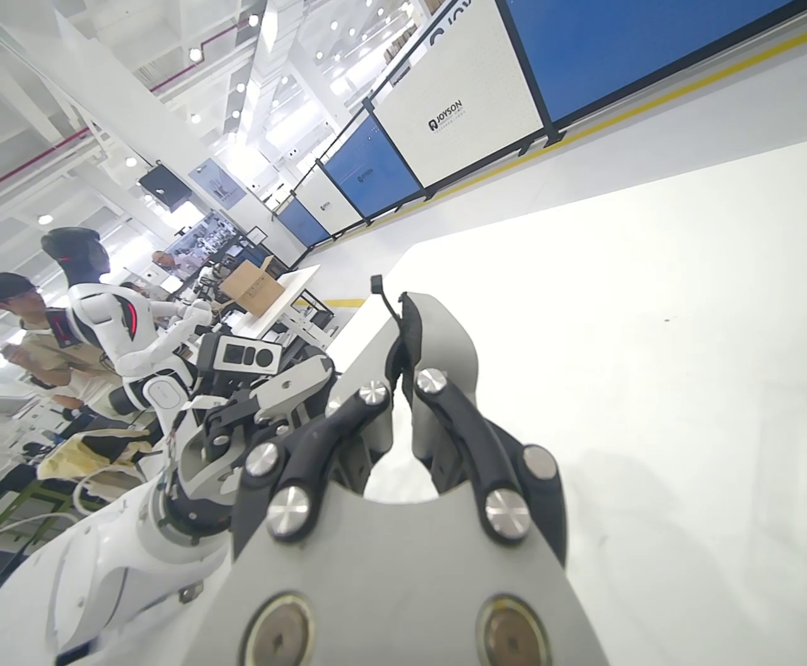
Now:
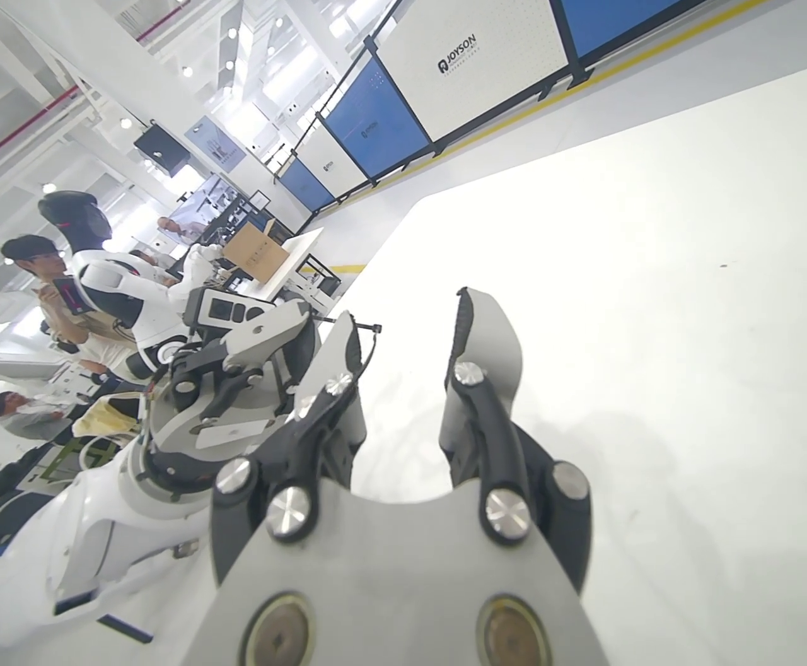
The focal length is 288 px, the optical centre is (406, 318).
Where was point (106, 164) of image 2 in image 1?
[106, 198]
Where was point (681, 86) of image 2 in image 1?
[644, 149]
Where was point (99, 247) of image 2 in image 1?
[96, 280]
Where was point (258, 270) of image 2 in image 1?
[253, 304]
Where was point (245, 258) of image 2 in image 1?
[241, 292]
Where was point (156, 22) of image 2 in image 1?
[170, 76]
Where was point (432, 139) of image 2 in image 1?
[423, 185]
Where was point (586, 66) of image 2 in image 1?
[559, 129]
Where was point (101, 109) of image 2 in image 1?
[108, 148]
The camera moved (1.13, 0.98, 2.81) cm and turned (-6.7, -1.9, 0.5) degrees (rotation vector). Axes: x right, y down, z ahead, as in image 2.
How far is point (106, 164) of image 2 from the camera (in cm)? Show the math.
In image 1: (106, 198)
Lens distortion: too large to triangulate
Depth by eye ≈ 367.6 cm
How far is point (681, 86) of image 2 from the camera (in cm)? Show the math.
In image 1: (644, 149)
Lens distortion: small
Without the rotation = (644, 149) rotated by (6.7, 1.9, -0.5) degrees = (680, 91)
Parallax in y = 91 − 86 = 5 px, too small to triangulate
Depth by eye ≈ 125.6 cm
